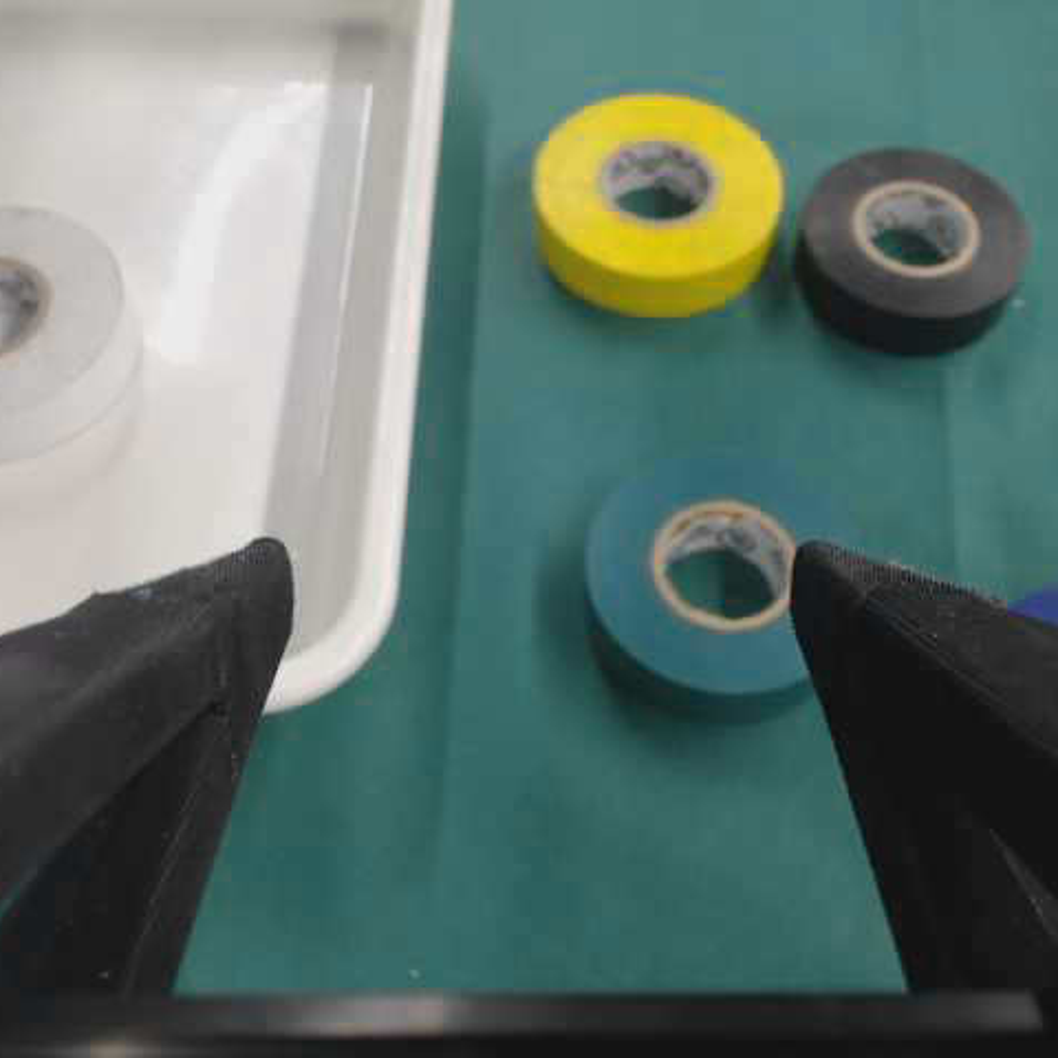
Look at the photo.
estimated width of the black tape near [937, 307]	0.06 m.
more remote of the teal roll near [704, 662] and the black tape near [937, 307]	The black tape.
